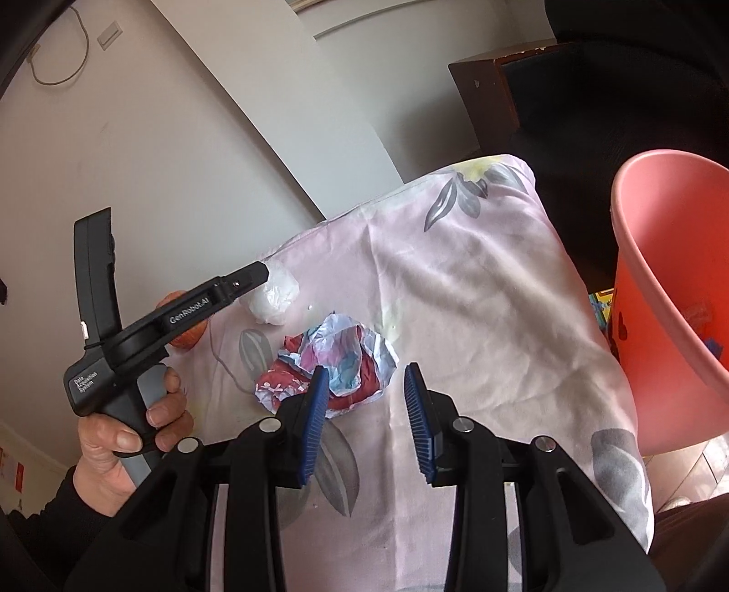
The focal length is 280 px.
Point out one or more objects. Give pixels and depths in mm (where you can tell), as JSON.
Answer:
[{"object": "floral cloth", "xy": [479, 283], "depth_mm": 173}, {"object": "crumpled printed wrapper", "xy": [333, 364]}, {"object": "pink bin", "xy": [661, 292]}]

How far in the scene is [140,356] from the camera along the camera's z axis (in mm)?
111

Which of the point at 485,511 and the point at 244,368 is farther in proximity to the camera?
the point at 244,368

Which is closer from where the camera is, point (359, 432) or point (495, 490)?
point (495, 490)

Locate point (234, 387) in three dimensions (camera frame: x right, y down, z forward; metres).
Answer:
(-0.128, 0.085, 0.244)

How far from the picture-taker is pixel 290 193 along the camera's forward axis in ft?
2.828

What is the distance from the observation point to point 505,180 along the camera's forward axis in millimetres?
209

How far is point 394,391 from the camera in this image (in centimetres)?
16.6

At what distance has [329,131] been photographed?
2.232 feet

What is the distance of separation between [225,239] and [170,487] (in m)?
0.973

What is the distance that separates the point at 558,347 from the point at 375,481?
0.123 m

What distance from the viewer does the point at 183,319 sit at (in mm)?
132

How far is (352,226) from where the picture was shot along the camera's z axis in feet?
0.936

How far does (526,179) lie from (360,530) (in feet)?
1.010

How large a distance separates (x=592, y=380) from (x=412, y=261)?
159mm

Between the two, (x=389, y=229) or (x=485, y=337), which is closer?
(x=485, y=337)

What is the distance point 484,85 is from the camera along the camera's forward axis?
487 millimetres

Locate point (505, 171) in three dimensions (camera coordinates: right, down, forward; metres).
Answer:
(0.129, -0.118, 0.215)
